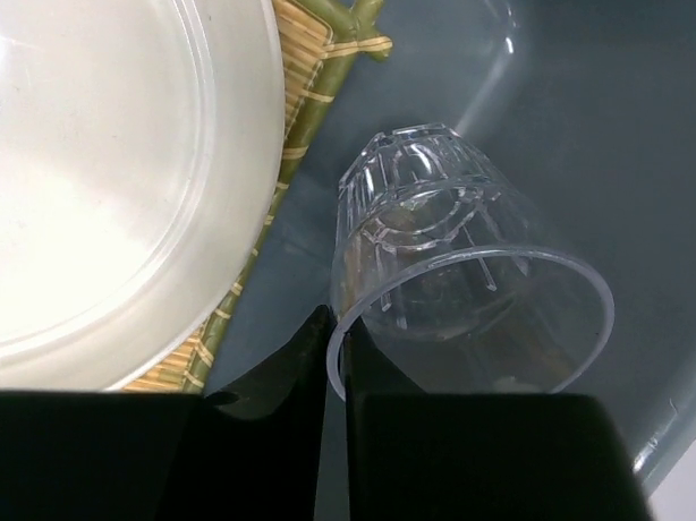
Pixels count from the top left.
**Question:** how far away is the yellow woven mat @ <311, 67> from the camera in this shot
1. 6.2 inches 2. 1.0 inches 3. 1.9 inches 4. 3.4 inches
**Answer:** 1.

**Question:** the depth at point <121, 162>?
1. 5.5 inches 2. 9.1 inches
**Answer:** 1.

**Question:** Give me the depth of point <206, 304>.
1. 12.1 inches 2. 6.0 inches 3. 3.0 inches
**Answer:** 2.

**Question:** What is the depth value of point <70, 196>?
1. 5.4 inches 2. 2.6 inches
**Answer:** 1.

**Question:** Which of these is closer to the viewer: point <296, 44> or point <549, 53>?
1. point <296, 44> 2. point <549, 53>
**Answer:** 1.

**Question:** Give me the depth of point <619, 118>.
1. 4.3 inches 2. 6.9 inches 3. 17.7 inches 4. 11.0 inches
**Answer:** 2.

